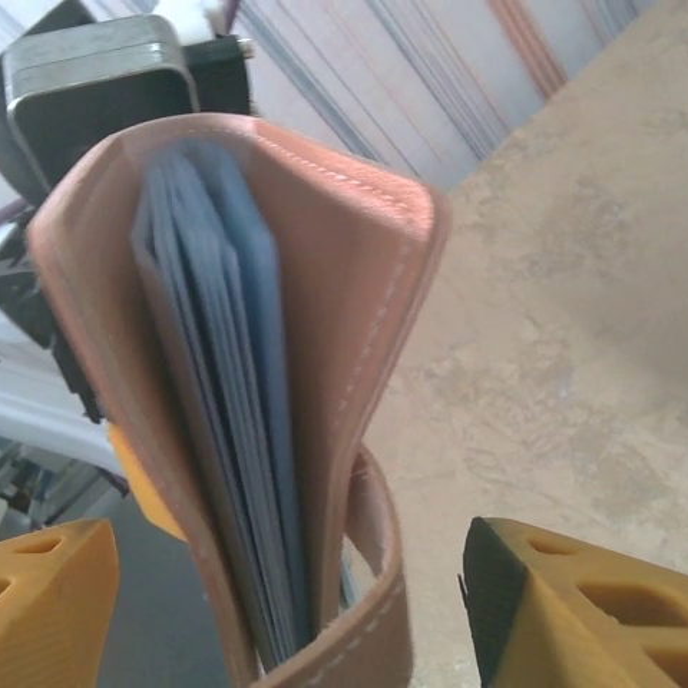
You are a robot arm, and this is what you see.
[INFO] shift to point the gripper at the card holder located at x=360, y=230: right by 1 centimetre / up by 5 centimetres
